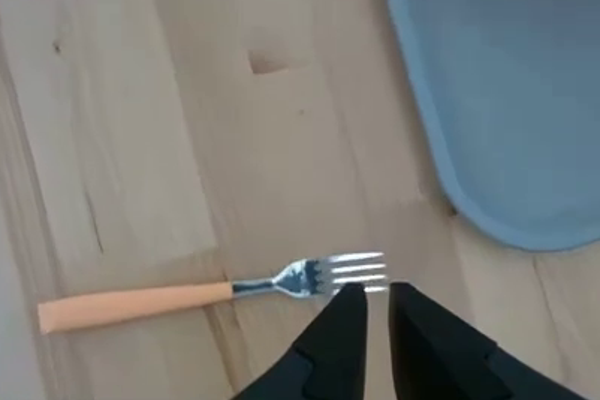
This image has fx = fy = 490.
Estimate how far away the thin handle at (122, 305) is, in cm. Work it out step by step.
Physical size ≈ 10.9 cm
Edge pixels: (40, 318), (230, 288)
Size in the image = √((230 - 40)² + (318 - 288)²) = 192 px
Depth = focal length · physical size / size in the image = 490 · 10.9 / 192 = 27.8 cm
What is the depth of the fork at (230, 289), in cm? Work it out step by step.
Physical size ≈ 20.3 cm
Edge pixels: (37, 313), (383, 270)
Size in the image = √((383 - 37)² + (313 - 270)²) = 349 px
Depth = focal length · physical size / size in the image = 490 · 20.3 / 349 = 28.5 cm
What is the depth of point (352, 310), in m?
0.090
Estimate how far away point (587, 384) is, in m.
0.303
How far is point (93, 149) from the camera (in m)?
0.290
